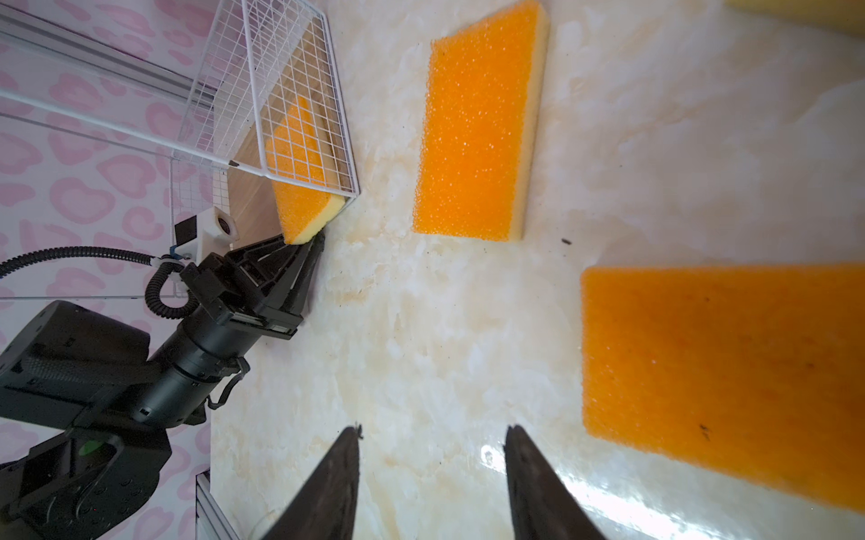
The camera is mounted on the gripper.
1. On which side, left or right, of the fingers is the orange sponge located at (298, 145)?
left
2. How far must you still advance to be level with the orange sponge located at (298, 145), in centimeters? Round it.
23
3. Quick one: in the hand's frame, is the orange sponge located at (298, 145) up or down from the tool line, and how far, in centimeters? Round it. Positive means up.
6
